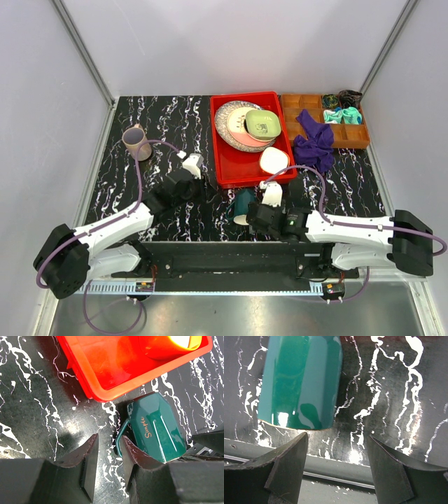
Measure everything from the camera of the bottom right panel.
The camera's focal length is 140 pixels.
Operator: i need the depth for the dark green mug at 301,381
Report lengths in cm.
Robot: 11.4cm.
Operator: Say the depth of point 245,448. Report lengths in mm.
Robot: 229mm.
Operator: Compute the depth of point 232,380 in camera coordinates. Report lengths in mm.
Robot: 209mm.
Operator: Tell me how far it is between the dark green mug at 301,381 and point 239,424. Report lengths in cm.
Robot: 17.2cm.
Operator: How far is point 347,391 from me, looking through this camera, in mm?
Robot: 188mm.
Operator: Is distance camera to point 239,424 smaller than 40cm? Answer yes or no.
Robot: Yes.
